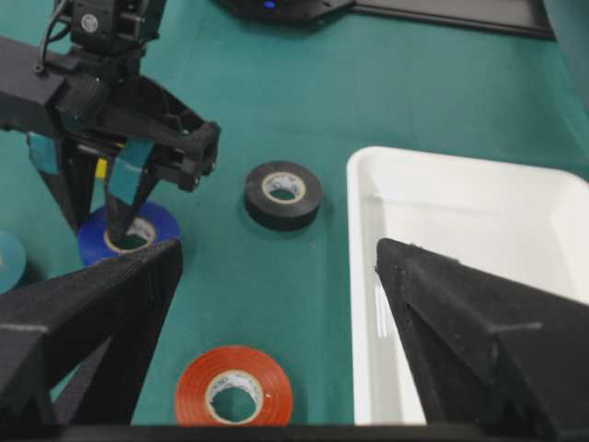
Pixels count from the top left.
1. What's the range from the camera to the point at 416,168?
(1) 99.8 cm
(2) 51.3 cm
(2) 51.3 cm
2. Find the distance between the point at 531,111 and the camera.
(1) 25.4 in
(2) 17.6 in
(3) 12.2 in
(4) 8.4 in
(1) 25.4 in
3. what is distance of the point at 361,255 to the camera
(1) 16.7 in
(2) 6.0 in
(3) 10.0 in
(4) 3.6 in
(1) 16.7 in
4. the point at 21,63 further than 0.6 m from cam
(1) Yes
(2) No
(2) No
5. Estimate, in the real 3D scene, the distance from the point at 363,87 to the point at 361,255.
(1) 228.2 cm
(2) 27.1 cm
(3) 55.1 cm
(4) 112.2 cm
(2) 27.1 cm
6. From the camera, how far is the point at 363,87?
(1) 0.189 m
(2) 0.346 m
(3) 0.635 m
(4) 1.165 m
(3) 0.635 m
